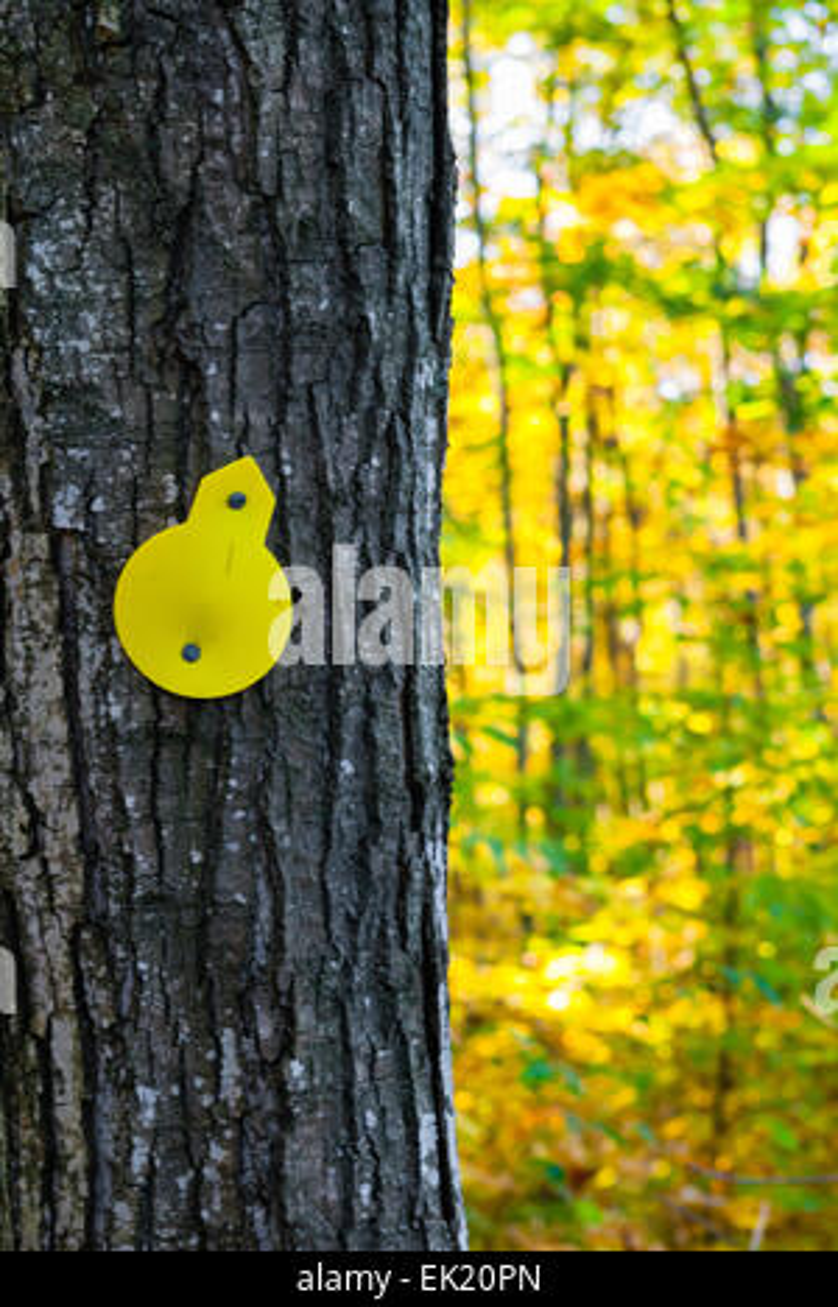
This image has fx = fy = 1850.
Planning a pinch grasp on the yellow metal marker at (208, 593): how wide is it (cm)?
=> Just about 9.3 cm.
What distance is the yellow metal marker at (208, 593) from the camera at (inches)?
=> It's roughly 39.3 in from the lens.
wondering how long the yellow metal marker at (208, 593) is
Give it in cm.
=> I'd guess 13.0 cm.
